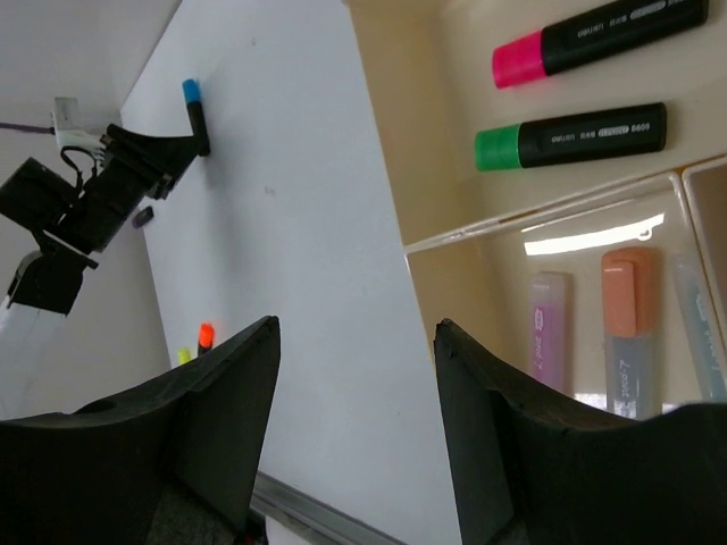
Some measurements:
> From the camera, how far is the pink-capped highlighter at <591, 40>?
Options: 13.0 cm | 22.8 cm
22.8 cm
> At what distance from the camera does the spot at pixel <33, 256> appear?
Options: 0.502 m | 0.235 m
0.502 m
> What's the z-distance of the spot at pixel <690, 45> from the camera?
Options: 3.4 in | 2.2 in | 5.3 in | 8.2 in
8.2 in
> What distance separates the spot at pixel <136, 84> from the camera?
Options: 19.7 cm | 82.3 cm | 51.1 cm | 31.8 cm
82.3 cm
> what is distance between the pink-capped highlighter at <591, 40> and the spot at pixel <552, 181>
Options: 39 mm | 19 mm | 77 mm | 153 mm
77 mm
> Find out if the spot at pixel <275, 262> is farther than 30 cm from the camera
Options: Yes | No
Yes
